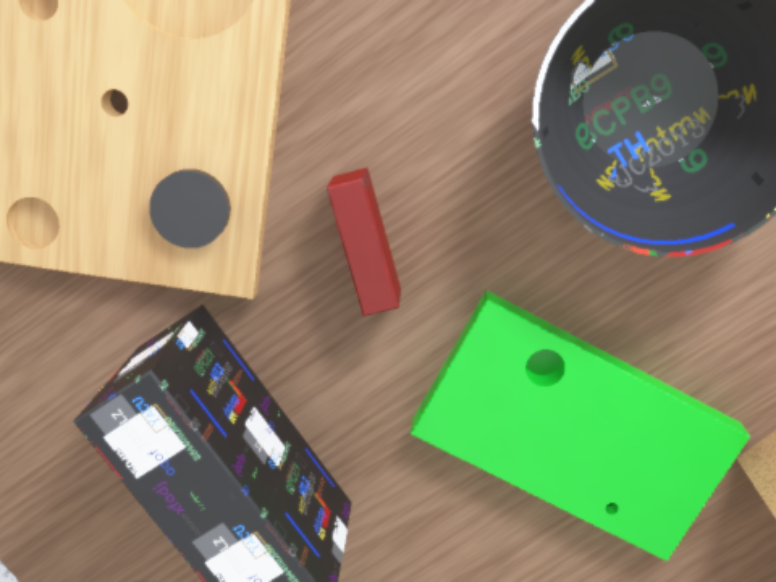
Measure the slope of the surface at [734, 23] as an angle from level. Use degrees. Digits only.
60

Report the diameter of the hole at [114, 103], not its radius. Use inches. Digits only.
0.4

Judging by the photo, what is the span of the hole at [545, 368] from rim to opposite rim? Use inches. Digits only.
0.6

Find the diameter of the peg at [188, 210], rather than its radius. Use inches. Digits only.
1.2

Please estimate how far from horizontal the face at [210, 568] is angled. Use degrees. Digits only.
0

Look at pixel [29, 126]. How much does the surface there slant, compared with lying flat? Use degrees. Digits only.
0

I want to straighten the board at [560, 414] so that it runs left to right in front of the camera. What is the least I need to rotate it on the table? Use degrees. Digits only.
28

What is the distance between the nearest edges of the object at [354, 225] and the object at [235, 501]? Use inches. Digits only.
2.3

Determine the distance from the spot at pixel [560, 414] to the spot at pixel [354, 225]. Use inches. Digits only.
4.5

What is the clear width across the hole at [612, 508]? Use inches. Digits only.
0.2

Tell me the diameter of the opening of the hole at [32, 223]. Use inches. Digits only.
0.8

